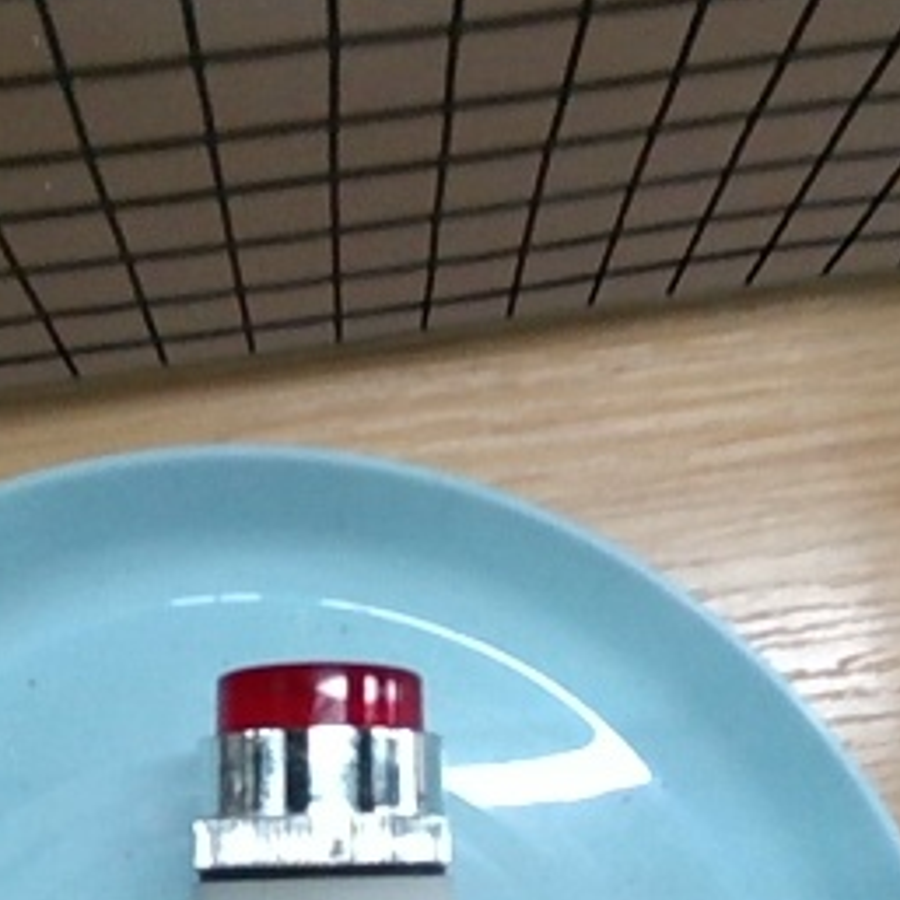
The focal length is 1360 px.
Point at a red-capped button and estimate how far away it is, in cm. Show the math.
Pixel: (264, 695)
Edges: (218, 697), (421, 693)
Size in pixels = sqrt((421 - 218)^2 + (697 - 693)^2) = 203 px
True size: about 2.1 cm
Depth = focal length * true size / size in pixels = 1360 * 2.1 / 203 = 14.1 cm
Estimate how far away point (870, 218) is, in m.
0.191
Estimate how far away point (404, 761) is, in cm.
14.1
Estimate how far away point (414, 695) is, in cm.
14.5
